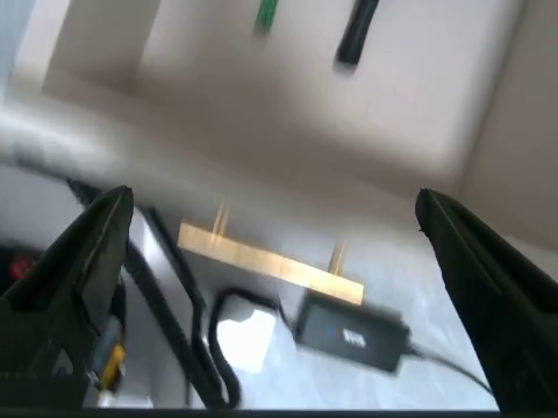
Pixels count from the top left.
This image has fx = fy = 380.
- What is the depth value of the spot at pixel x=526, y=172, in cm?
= 28.6
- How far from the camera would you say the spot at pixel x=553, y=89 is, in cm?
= 28.9
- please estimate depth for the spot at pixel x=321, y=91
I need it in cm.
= 37.1
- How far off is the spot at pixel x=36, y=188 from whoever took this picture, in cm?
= 48.6
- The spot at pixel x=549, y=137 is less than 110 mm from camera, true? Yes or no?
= No
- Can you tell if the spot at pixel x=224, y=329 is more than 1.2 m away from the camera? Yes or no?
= No
